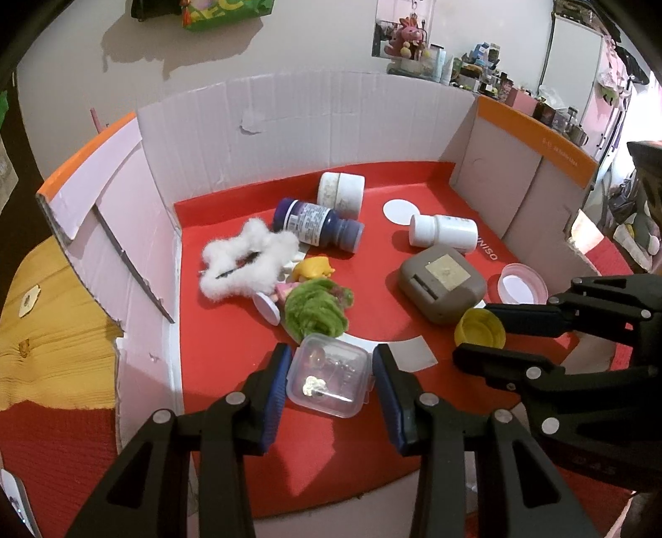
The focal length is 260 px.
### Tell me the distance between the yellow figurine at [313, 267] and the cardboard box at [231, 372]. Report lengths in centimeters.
7.1 cm

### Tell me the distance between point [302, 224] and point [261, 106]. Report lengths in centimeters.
8.7 cm

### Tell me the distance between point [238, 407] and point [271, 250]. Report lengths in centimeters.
9.3 cm

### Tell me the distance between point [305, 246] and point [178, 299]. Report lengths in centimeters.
9.2 cm

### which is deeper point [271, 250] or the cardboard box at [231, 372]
point [271, 250]

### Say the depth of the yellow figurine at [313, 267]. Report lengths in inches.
5.4 in

